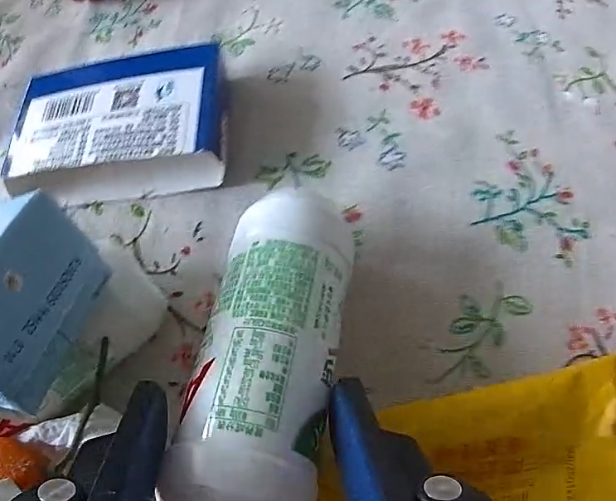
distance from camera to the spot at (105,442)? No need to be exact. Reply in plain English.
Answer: From the look of it, the spot at (105,442) is 9 cm from the camera.
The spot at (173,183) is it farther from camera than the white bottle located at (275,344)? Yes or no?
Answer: Yes
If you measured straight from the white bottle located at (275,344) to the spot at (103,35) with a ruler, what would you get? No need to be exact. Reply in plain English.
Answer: The Euclidean distance from the white bottle located at (275,344) to the spot at (103,35) measures 20 cm.
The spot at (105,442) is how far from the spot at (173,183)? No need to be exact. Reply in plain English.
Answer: The Euclidean distance from the spot at (173,183) to the spot at (105,442) measures 12 cm.
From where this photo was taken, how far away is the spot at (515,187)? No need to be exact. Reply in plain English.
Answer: The distance between the camera and the spot at (515,187) comes out to 18 cm.
